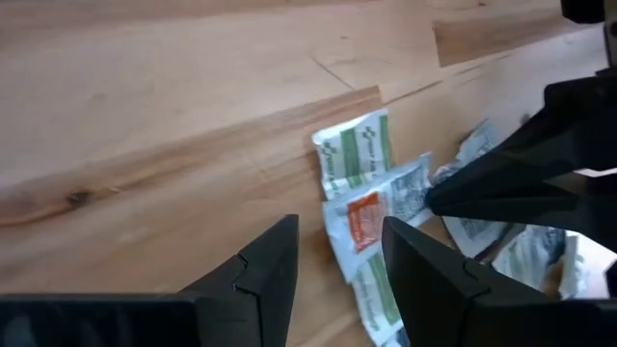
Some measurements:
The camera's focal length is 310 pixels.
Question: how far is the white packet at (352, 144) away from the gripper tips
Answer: 32 millimeters

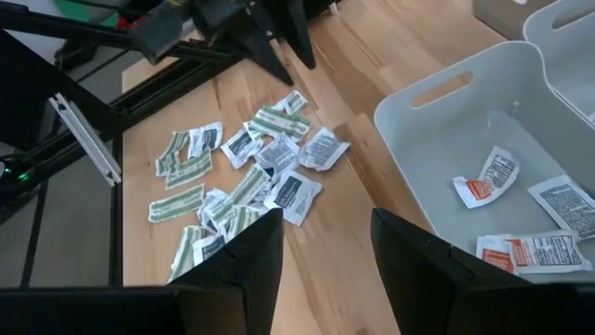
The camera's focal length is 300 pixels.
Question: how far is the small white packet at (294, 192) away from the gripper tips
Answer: 231 millimeters

